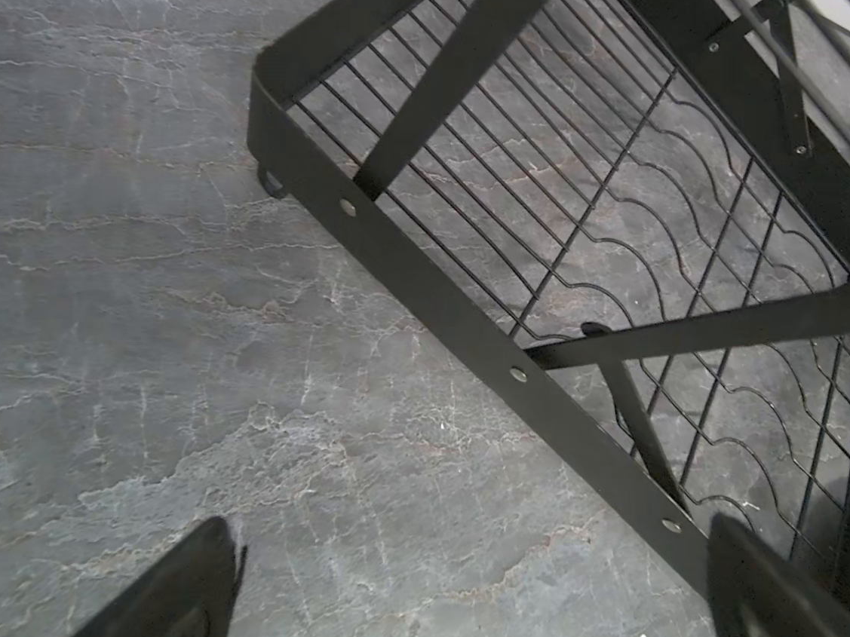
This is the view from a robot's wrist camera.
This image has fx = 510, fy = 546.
1. Where does the black dish rack at (526, 119) sit, left or right, with respect to the gripper?
right
2. What's the remaining forward stroke to the black dish rack at (526, 119) in inches?
~10.4in
3. In image space from the wrist cam, does the gripper go up or down toward the black dish rack at (526, 119)?
up
